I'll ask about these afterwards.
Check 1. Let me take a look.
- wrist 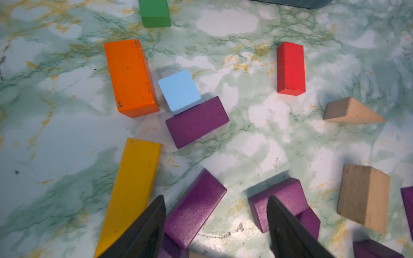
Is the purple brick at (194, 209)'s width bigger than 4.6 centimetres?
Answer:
Nope.
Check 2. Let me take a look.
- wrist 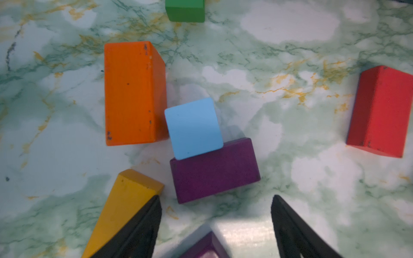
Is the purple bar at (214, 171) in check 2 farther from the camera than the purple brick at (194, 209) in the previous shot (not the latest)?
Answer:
Nope.
